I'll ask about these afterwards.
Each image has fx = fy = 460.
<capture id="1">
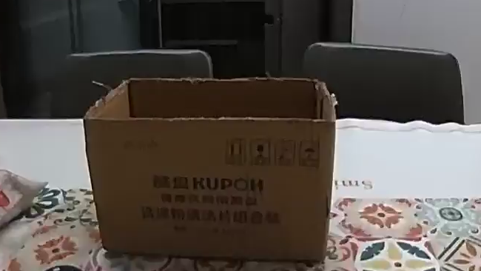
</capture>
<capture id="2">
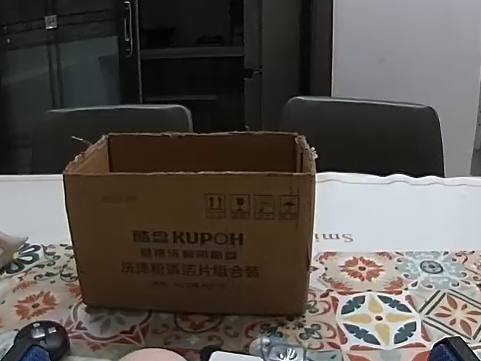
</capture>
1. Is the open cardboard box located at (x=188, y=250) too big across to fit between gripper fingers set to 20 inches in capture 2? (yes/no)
No
